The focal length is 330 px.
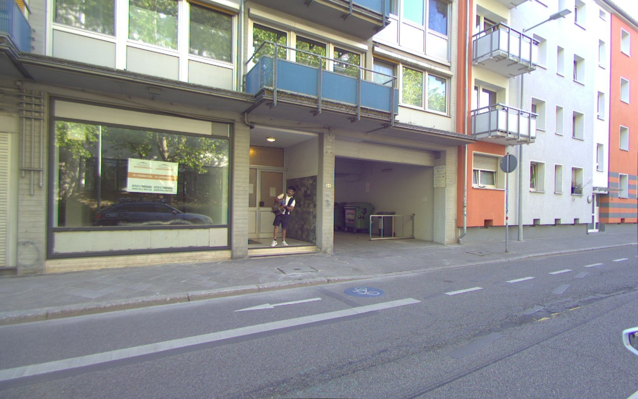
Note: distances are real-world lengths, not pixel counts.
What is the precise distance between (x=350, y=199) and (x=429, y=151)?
19.2 ft

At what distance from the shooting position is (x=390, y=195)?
14.8 m

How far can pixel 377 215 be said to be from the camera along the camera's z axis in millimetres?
14471

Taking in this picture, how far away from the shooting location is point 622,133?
2006 centimetres

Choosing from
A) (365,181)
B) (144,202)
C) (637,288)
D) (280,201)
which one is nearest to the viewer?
(637,288)

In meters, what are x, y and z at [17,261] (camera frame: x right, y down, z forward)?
(-5.69, 1.07, 6.12)

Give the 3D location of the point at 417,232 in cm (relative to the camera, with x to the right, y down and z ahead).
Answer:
(393, 119, 1334)

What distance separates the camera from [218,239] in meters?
8.08

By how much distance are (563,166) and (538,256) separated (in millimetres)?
8853

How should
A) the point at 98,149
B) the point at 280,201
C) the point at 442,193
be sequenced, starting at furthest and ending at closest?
the point at 98,149
the point at 442,193
the point at 280,201

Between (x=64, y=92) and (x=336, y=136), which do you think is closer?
(x=64, y=92)

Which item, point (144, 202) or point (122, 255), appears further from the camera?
point (144, 202)

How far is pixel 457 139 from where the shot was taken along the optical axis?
37.7ft

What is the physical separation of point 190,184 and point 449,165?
33.6ft

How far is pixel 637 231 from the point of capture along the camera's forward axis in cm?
1861

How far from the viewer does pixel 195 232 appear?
308 inches

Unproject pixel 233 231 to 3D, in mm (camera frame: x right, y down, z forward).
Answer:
(-2194, 713, 8180)

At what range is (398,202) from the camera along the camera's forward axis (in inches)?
564

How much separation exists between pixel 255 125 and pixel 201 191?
3.84 meters

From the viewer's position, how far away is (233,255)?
26.7ft

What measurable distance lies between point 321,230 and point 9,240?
672 centimetres

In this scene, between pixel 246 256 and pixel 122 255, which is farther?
pixel 246 256

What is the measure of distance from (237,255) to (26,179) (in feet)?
14.3
